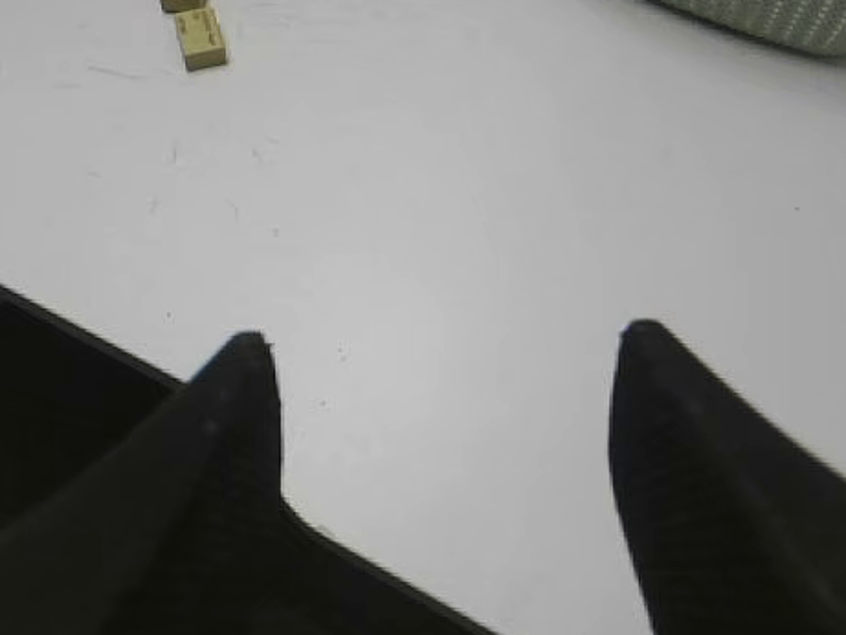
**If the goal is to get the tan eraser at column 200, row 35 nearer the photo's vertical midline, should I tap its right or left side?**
Left.

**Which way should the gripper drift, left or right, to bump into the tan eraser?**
Left.

